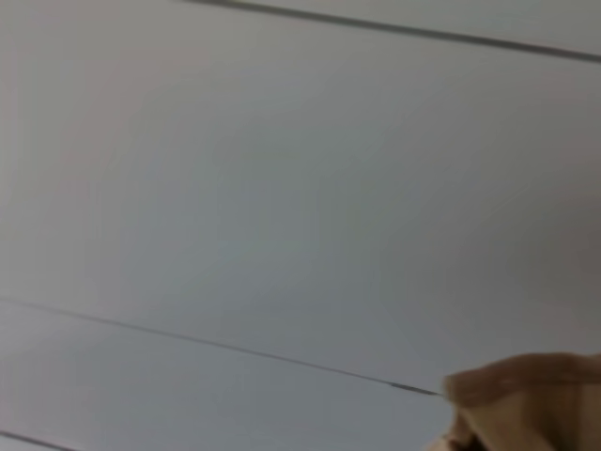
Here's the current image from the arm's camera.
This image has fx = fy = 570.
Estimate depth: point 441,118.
Along the camera's viewing axis, point 441,118 is 41.0 centimeters out.
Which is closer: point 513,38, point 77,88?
Comparing point 513,38 with point 77,88, the nearer to the camera is point 513,38.
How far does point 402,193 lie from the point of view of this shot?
From the lens, point 402,193 is about 45.4 centimeters away.
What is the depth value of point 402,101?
From the viewpoint of this photo, point 402,101 is 40.9 centimeters away.
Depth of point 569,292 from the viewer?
The distance from the camera to point 569,292 is 49.1 centimeters.
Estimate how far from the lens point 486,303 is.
The camera sees point 486,303 at a depth of 51.5 centimeters.
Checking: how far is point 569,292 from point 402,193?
The straight-line distance between point 569,292 and point 402,193 is 17.4 centimeters.
